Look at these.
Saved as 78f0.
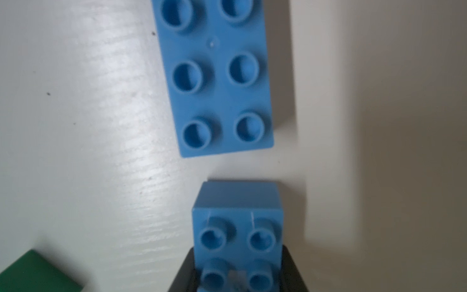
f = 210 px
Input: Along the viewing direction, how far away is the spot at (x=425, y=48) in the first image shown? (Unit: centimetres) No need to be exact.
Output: 8
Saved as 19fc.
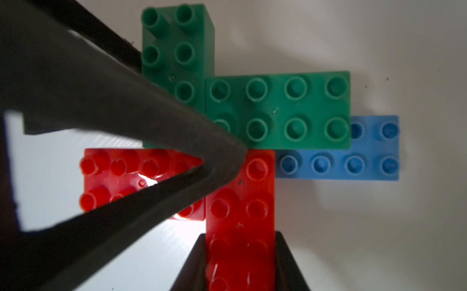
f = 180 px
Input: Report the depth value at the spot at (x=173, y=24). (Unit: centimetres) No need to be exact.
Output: 8
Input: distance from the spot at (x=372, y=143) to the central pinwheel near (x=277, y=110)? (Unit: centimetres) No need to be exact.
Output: 5
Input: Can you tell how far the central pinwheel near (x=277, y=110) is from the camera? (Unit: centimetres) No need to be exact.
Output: 7
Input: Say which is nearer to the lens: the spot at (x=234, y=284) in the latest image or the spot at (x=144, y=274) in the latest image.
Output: spot at (x=234, y=284) in the latest image
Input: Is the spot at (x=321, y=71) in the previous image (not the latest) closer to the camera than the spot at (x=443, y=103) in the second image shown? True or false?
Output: True.
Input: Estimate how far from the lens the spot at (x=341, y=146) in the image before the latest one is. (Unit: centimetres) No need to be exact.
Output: 9
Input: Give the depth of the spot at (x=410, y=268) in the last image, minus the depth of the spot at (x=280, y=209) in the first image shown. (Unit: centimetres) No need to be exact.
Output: 4
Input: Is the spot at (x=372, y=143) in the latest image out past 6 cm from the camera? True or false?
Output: True.
